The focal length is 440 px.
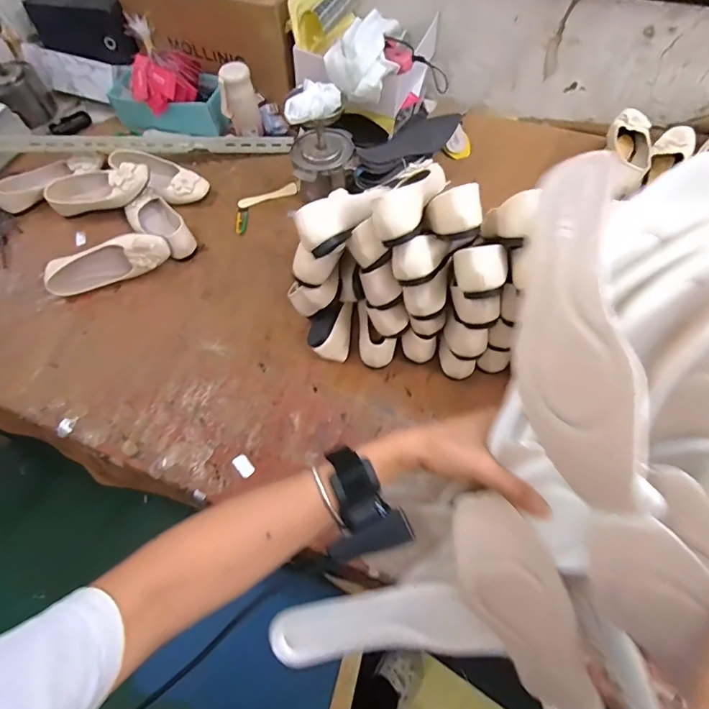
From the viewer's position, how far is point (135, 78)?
3.552ft

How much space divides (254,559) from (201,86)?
1.236 meters

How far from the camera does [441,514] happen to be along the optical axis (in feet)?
1.212

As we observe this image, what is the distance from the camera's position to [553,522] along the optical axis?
33.3 cm

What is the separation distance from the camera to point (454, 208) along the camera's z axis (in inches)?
23.30

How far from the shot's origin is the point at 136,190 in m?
0.994

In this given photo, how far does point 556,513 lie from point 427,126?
95.5cm

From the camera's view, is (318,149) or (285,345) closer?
(285,345)

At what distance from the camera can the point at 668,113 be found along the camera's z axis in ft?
3.377

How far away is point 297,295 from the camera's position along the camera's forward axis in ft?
2.634

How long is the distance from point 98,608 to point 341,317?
0.622 meters

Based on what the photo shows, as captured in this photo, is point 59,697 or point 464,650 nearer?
point 59,697

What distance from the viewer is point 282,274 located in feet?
3.107

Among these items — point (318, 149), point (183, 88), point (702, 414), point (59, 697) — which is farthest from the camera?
point (183, 88)

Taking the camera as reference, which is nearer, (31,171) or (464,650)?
(464,650)

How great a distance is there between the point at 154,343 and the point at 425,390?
53.2cm

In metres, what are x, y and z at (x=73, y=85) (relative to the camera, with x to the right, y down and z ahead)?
(-0.762, -0.729, 1.193)

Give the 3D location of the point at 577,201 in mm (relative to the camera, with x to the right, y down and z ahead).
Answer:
(158, -108, 312)

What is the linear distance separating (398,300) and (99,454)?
58.3 cm

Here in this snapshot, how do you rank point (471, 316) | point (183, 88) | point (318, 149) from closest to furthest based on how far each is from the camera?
point (471, 316), point (318, 149), point (183, 88)

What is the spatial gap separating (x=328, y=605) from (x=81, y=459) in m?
0.625

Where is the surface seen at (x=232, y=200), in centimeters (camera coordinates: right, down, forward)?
(-29.1, -36.7, 105.1)

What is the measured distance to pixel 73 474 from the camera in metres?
1.446
